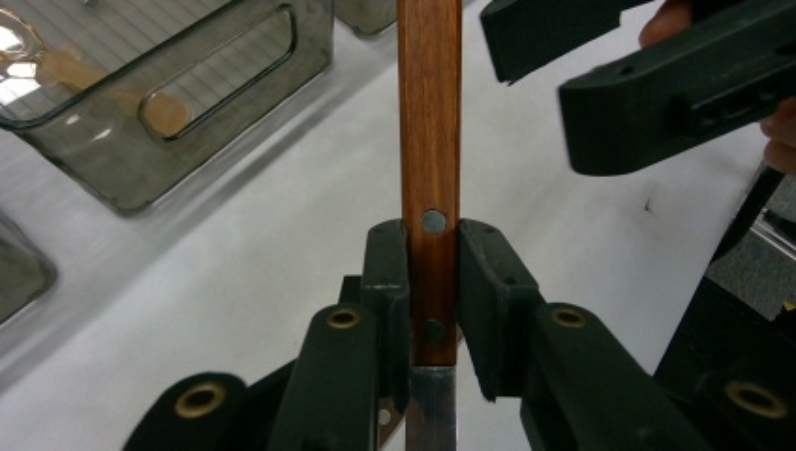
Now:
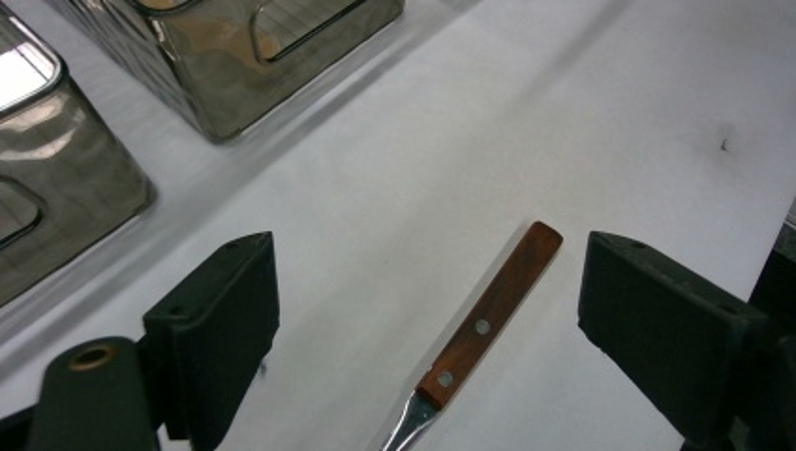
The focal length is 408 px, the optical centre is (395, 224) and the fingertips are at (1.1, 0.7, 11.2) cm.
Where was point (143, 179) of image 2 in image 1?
[36, 267]
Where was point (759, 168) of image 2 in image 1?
[680, 228]
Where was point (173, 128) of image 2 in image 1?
[78, 199]
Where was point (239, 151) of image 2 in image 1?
[149, 224]
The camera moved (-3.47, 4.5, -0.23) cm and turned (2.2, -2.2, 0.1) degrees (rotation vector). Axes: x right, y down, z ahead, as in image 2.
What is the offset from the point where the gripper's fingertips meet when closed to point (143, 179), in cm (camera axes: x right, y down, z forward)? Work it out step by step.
Match in image 1: (36, 267)
Lens distortion: small
With the camera's turn undone = (36, 267) rotated by (-2.2, 2.2, -0.1) degrees = (61, 282)
Shift in y = 282 - 179 = 103 px
Pixels from centre = 282 - 224 = 58 px
Depth = (focal length * move down - pixels from centre * move ahead) / shift = (408 * 4.5 - 58 * (-0.23)) / 103 = (1836 - (-13.34)) / 103 = 1849.34 / 103 = 18.0 cm
Right of the camera = (x - centre x) * depth / focal length = (143 - 395) * 18.0 / 408 = -11.1 cm
Down from the camera = (y - centre y) * depth / focal length = (179 - 224) * 18.0 / 408 = -2.0 cm
From the fingertips = (right, down, depth) - fingertips = (-11.1, -2.0, 18.0) - (1.1, 0.7, 11.2) = (-12.2, -2.7, 6.8) cm
Between the fingers? no
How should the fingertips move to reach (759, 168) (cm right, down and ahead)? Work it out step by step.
Match in image 1: (680, 228)
Lens distortion: small
With the camera's turn undone = (680, 228) rotated by (-2.2, 2.2, -0.1) degrees = (704, 243)
Shift in y = 243 - 168 = 75 px
Pixels from centre = 243 - 224 = 19 px
Depth = (focal length * move down - pixels from centre * move ahead) / shift = (408 * 4.5 - 19 * (-0.23)) / 75 = (1836 - (-4.37)) / 75 = 1840.37 / 75 = 24.5 cm
Right of the camera ≈ 22.1 cm
Down from the camera ≈ -3.5 cm
From the fingertips = (right, down, depth) - fingertips = (22.1, -3.5, 24.5) - (1.1, 0.7, 11.2) = (21.0, -4.2, 13.3) cm
Between the fingers? no
